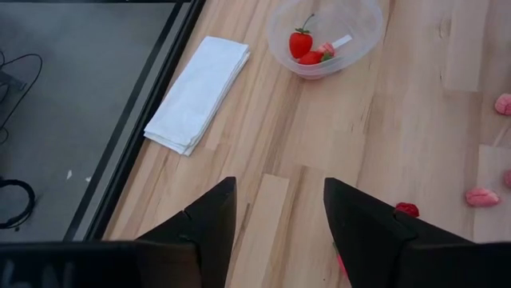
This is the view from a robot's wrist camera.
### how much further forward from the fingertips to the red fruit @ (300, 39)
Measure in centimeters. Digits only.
36.5

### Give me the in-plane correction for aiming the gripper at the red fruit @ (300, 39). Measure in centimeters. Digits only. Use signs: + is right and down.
6.0, -7.6

